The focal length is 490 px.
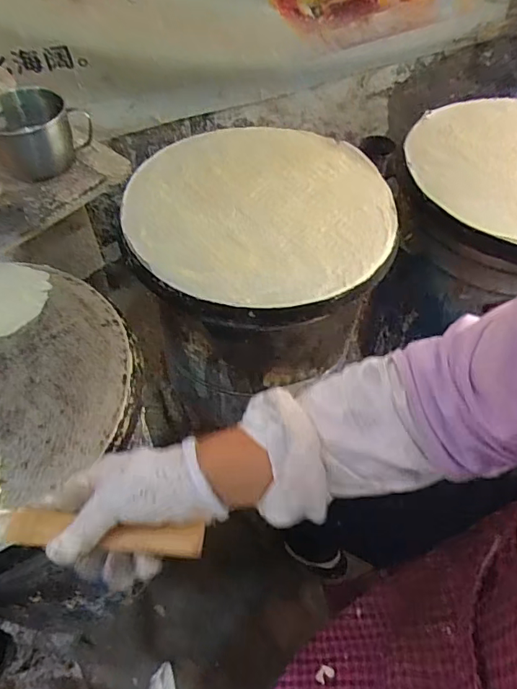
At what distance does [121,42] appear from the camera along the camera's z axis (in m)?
1.086

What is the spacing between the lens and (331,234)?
0.675m

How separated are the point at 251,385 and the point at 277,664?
0.600 meters

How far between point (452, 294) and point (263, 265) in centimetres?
35.7

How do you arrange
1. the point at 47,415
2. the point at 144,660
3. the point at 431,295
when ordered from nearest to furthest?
the point at 47,415
the point at 431,295
the point at 144,660

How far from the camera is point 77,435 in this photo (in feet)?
1.596

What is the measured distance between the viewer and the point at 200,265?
2.085 ft

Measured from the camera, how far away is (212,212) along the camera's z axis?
0.703 m

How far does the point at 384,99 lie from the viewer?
140.5 cm

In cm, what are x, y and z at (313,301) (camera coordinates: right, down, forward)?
(6.8, -5.3, 61.2)

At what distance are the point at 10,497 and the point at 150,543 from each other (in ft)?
0.535

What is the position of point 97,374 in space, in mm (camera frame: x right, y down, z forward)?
(-175, 33, 529)

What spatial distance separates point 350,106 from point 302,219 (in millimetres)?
886

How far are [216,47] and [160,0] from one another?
6.01 inches

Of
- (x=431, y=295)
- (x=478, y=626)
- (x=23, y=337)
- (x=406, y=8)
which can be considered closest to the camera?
(x=478, y=626)

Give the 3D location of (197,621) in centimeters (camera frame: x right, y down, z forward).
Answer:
(-12.8, 58.1, 100.8)

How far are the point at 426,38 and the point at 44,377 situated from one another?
1.315 metres

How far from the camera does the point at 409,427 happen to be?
364mm

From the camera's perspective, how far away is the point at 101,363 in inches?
21.23

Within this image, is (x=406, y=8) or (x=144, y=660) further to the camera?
(x=406, y=8)

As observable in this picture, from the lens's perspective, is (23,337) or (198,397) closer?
(23,337)

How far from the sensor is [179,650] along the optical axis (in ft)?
3.180

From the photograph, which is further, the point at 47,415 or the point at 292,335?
the point at 292,335
